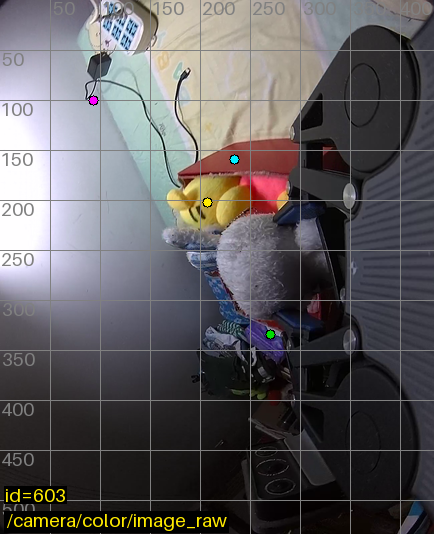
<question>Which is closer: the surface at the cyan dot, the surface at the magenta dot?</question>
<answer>Pretty sure it's the surface at the cyan dot.</answer>
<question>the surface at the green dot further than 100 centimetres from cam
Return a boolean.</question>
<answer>False</answer>
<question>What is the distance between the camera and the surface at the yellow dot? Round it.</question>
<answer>Maybe 27 centimetres.</answer>
